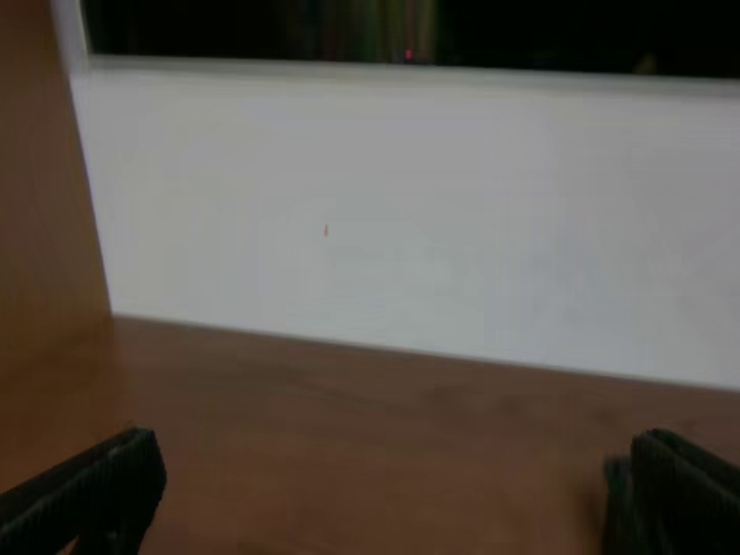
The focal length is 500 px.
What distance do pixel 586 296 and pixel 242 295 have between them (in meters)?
0.47

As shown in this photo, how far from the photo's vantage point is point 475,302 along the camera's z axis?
2.201 ft

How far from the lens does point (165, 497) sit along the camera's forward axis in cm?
46.0

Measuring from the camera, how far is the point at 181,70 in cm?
61.9

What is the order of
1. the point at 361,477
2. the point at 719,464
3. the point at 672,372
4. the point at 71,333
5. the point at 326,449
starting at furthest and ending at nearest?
1. the point at 71,333
2. the point at 672,372
3. the point at 326,449
4. the point at 361,477
5. the point at 719,464

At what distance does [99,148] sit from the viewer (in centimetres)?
68.2

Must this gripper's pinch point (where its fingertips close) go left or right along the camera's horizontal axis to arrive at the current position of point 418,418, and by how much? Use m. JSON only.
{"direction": "right", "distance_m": 0.054}

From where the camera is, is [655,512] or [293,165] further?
[293,165]

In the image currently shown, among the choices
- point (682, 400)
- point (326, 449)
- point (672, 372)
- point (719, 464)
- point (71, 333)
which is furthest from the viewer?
point (71, 333)

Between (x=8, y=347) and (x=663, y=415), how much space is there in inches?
31.54

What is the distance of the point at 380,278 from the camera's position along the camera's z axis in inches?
26.89

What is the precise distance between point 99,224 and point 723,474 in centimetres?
79.9

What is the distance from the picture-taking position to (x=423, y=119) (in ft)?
1.94

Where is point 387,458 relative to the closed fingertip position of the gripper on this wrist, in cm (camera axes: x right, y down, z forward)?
(1.6, 15.2, 41.7)

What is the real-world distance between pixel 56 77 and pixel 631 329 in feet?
2.63

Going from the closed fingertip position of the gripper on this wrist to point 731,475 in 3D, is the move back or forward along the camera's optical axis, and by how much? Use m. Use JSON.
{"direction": "back", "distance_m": 0.027}

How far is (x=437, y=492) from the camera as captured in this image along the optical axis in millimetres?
471

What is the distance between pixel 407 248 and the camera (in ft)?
2.16

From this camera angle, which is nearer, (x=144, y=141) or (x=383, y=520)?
(x=383, y=520)

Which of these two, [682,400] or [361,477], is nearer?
[361,477]

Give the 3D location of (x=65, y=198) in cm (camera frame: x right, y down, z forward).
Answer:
(-40.3, -10.5, 67.4)

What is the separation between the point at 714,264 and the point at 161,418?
0.68 meters

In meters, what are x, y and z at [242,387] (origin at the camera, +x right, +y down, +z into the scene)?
(-0.156, 0.136, 0.623)

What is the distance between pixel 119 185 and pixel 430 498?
1.874 ft

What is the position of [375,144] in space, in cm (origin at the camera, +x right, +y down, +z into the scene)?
(0.7, -16.3, 61.2)

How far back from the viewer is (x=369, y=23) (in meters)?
0.56

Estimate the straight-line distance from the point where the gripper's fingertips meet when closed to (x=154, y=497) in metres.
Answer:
0.05
